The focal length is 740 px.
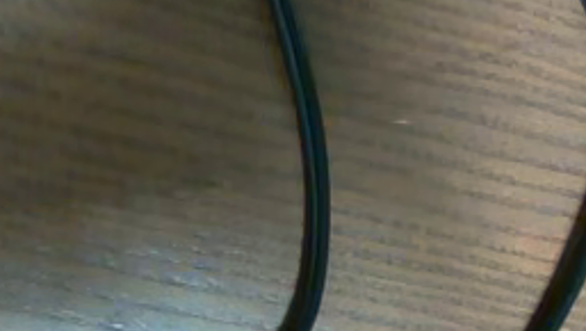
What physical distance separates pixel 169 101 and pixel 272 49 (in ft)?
0.07

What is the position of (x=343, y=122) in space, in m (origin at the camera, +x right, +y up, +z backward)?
(0.009, 0.008, -0.143)

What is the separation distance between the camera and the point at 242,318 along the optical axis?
0.14 metres

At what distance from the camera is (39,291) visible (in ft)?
0.42

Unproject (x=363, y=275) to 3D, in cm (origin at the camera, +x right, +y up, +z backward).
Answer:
(1.3, -2.1, -14.7)

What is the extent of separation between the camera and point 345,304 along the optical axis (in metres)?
0.15

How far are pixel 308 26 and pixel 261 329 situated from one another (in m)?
0.06

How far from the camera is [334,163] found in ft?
0.47

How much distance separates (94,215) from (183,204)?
0.02m

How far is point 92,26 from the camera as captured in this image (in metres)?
0.13

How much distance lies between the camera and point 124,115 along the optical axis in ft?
0.43

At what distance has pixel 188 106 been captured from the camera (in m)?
0.13

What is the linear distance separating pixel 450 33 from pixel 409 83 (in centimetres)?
1.3

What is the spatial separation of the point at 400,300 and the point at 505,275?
0.077 feet

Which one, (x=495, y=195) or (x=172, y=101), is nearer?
(x=172, y=101)

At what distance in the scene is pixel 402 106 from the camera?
0.478 ft

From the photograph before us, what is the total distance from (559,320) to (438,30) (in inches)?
2.56

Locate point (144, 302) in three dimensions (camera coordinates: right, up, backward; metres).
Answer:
(-0.027, -0.025, -0.134)

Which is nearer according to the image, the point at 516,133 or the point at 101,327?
the point at 101,327

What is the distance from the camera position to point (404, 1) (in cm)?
14.4

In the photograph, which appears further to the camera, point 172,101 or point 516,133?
point 516,133
